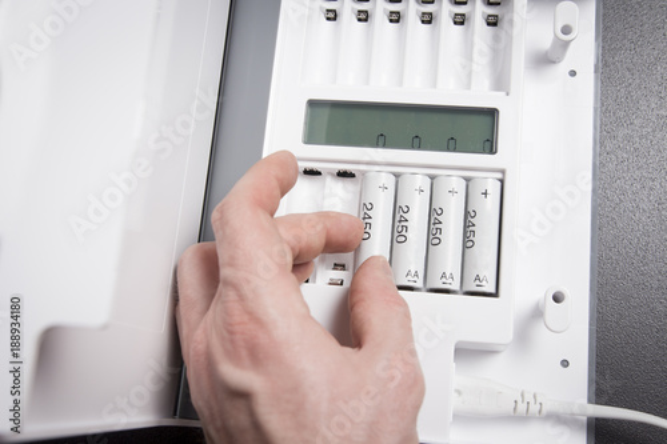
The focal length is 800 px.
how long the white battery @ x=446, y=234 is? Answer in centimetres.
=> I'd put the white battery @ x=446, y=234 at 4.9 cm.
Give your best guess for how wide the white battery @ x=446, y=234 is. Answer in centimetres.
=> roughly 1.5 cm
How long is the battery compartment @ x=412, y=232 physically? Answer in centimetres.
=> Maybe 9.6 cm.
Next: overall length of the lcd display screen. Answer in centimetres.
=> 8.7 cm.
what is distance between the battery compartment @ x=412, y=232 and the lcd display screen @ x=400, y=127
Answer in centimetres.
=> Around 5.0 cm.
